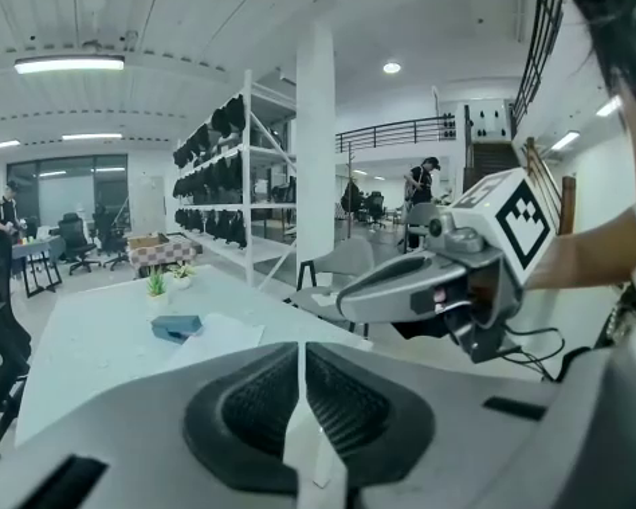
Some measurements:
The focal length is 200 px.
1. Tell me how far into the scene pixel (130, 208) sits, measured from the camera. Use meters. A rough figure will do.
about 3.73 meters
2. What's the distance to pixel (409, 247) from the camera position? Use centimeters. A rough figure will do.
about 312 centimeters
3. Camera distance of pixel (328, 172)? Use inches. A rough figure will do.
about 60 inches
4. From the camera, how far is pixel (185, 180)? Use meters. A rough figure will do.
about 2.03 meters
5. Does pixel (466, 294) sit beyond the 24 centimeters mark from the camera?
no
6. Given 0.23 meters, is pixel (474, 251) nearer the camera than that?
yes
